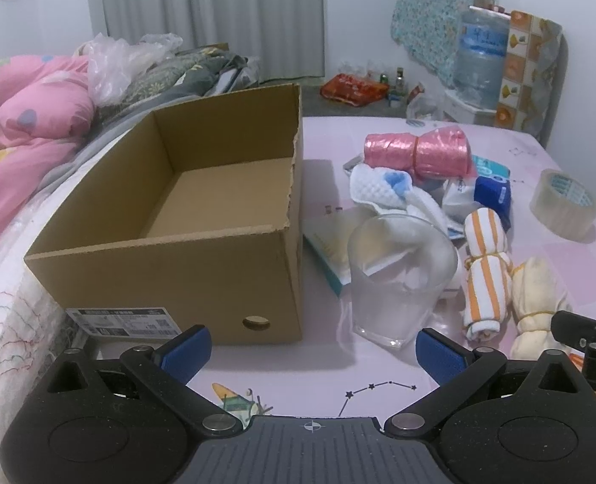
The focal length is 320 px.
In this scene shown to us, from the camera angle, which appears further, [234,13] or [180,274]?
[234,13]

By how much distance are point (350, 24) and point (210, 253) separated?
2.676 m

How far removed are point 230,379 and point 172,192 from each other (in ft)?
0.975

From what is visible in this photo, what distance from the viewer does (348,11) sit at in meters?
2.050

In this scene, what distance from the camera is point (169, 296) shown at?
0.199 meters

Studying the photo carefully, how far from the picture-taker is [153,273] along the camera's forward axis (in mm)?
184

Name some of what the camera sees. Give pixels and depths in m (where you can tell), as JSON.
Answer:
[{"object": "clear drinking glass", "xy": [400, 281]}, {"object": "cardboard box", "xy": [211, 213], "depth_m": 0.376}]

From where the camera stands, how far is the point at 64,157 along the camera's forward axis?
43.5 centimetres

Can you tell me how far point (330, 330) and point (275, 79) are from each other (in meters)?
2.819

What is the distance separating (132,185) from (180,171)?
122mm

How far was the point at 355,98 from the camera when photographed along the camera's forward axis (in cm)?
193.3

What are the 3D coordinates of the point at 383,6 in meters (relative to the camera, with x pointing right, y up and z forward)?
(0.640, 1.876, 1.963)

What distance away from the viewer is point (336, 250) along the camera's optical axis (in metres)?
0.296

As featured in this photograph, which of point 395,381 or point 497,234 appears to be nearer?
point 395,381

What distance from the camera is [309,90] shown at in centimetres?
227.5

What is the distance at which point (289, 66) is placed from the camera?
8.346 ft

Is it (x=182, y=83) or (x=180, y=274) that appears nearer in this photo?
(x=180, y=274)

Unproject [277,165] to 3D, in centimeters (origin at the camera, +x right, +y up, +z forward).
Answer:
(-3.0, 10.8, 44.5)
